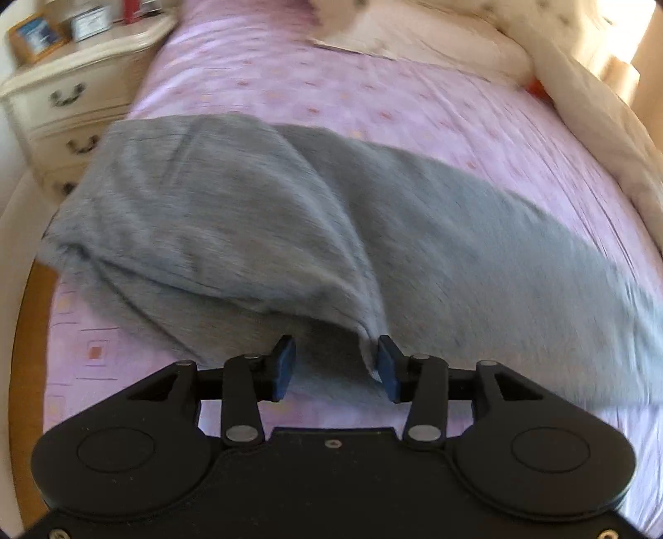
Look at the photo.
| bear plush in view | No. |
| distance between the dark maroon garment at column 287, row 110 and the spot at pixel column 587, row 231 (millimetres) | Not found. |
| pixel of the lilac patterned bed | column 406, row 95 |
